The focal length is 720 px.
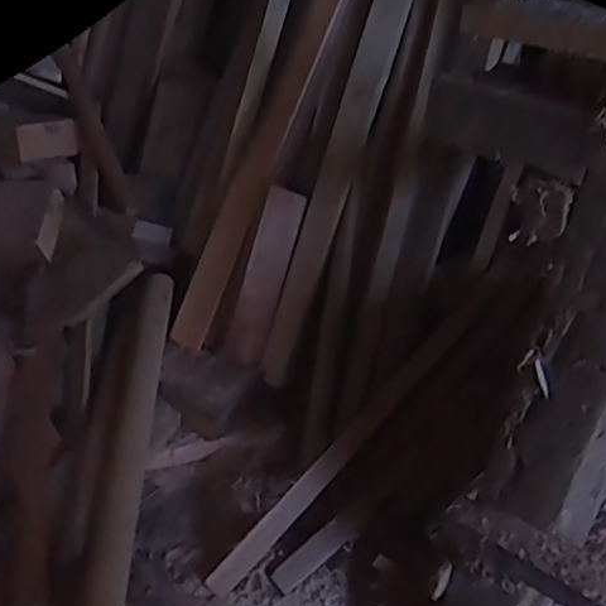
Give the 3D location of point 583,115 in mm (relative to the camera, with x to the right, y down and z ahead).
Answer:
(200, -134, 509)

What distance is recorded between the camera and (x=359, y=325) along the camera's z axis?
1.035m

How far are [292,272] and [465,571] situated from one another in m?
0.491

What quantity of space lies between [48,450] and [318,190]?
0.513m

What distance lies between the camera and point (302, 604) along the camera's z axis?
33.78 inches

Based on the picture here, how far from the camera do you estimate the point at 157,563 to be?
35.00 inches

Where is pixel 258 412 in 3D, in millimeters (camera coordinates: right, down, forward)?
(-68, 166, 1090)

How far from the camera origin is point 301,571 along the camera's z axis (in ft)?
2.905

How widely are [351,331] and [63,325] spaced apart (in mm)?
413

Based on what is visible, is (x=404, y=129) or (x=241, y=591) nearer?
(x=241, y=591)

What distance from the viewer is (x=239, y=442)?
1.061 m

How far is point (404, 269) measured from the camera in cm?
98.5

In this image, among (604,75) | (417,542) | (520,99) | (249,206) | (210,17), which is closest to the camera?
(604,75)

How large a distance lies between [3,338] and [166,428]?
0.261m

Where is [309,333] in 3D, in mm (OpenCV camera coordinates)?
(10, 46, 1060)

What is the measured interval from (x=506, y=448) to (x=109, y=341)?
62.4 centimetres

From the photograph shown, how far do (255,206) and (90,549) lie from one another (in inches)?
20.18

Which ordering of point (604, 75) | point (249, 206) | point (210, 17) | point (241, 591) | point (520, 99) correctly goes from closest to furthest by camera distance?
point (604, 75) < point (520, 99) < point (241, 591) < point (249, 206) < point (210, 17)

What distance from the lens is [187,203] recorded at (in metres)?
1.161

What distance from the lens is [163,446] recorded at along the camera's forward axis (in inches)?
39.83

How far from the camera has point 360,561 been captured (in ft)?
2.947

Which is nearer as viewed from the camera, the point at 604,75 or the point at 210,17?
the point at 604,75
